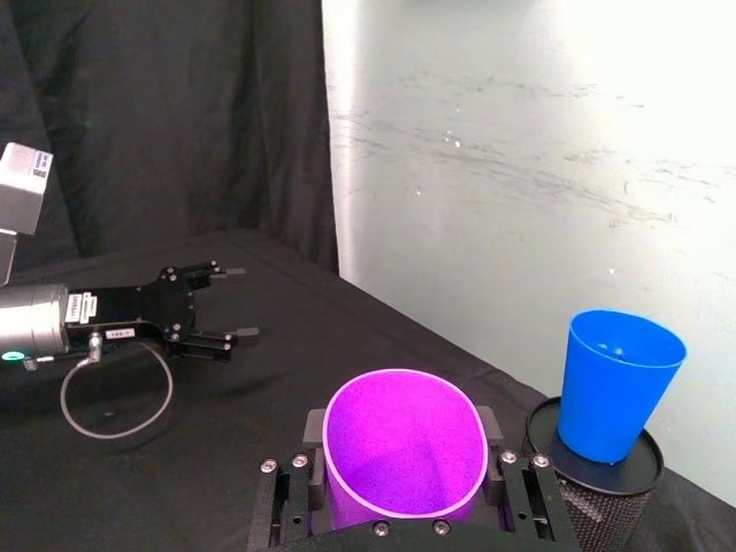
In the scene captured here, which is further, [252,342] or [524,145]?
[524,145]

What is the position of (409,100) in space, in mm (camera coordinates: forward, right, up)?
(899, 85, 351)

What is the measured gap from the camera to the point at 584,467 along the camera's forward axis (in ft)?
0.915

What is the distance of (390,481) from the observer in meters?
0.173

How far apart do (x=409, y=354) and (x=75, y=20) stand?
72.6 cm

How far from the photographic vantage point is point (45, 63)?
2.289 ft

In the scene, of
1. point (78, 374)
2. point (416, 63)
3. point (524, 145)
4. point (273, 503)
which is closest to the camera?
point (273, 503)

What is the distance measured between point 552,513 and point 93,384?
485 mm

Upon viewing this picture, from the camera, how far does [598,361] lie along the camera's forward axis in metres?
0.251

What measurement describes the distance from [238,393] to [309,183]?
65.7 centimetres

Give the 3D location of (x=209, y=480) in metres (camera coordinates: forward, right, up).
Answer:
(0.373, -0.130, -0.169)

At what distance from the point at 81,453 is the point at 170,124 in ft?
1.989

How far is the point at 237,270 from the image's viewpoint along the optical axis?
0.450 m

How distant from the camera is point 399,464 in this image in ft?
0.563

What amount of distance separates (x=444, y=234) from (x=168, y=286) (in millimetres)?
629

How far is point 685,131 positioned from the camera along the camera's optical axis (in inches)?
22.53

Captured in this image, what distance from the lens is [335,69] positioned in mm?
1033

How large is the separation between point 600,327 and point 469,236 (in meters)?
0.597

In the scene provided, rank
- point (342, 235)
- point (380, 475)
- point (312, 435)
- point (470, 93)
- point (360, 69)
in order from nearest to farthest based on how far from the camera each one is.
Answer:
point (312, 435), point (380, 475), point (470, 93), point (360, 69), point (342, 235)

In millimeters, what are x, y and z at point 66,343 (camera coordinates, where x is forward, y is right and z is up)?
(364, -244, -54)

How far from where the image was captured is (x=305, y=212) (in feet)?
3.469

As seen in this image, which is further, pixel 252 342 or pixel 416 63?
pixel 416 63

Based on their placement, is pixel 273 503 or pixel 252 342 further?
pixel 252 342
